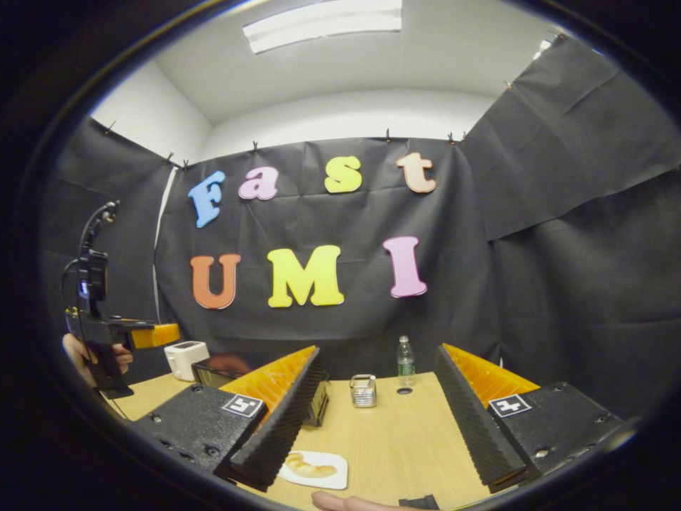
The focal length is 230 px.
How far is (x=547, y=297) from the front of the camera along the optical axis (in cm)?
54.8

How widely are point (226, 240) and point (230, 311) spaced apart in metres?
0.42

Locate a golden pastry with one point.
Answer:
(313, 468)

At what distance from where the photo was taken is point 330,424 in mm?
476

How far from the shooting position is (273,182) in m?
1.18

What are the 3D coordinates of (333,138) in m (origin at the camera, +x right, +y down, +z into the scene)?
(-0.074, -0.848, 1.286)

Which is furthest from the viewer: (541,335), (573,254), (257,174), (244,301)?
(257,174)

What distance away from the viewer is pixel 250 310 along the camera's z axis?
3.317ft

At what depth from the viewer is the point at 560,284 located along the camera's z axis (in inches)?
19.14

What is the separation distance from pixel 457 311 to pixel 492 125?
1090 millimetres

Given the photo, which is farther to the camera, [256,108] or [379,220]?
[256,108]

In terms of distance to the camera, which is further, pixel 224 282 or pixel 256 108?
pixel 256 108

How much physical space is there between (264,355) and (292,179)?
101.4cm

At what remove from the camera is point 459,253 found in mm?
976

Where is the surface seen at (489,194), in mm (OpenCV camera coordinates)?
(720, -353, 918)

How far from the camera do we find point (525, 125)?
1.798 feet

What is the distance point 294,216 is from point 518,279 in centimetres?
109.9

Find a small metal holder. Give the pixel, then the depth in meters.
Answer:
[363,390], 0.595 meters

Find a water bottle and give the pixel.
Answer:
[405,360]

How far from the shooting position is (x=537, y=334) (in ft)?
1.88

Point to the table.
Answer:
(397, 440)
